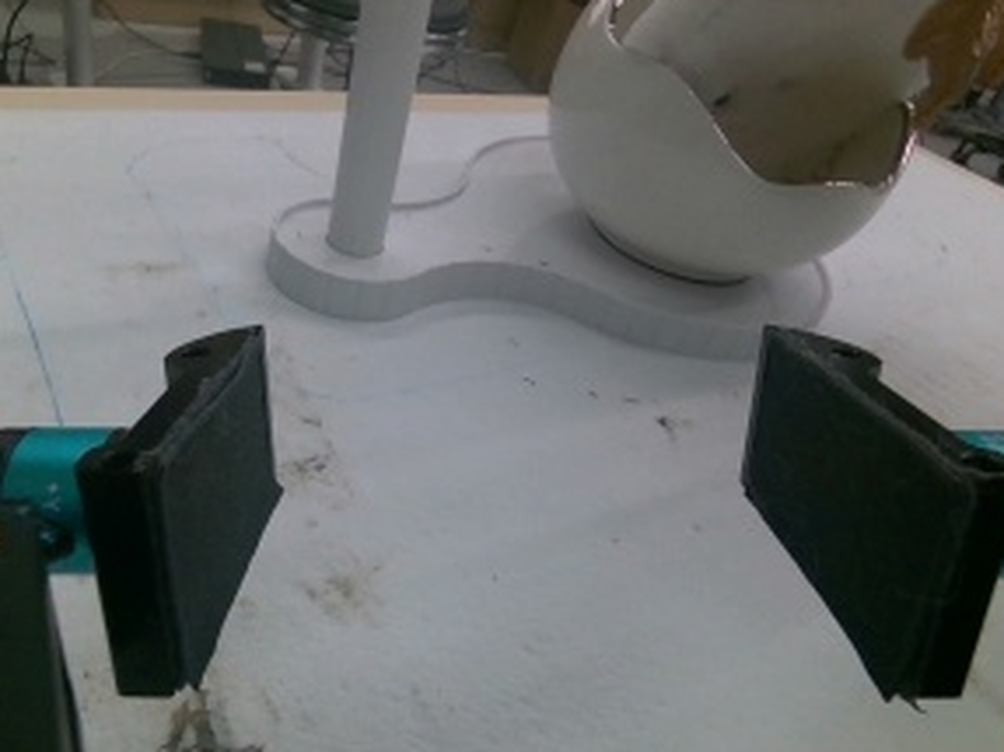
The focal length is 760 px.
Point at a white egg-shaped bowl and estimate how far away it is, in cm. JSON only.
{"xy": [725, 145], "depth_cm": 24.7}
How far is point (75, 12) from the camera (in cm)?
156.7
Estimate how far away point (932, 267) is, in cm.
42.9
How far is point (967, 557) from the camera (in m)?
0.070
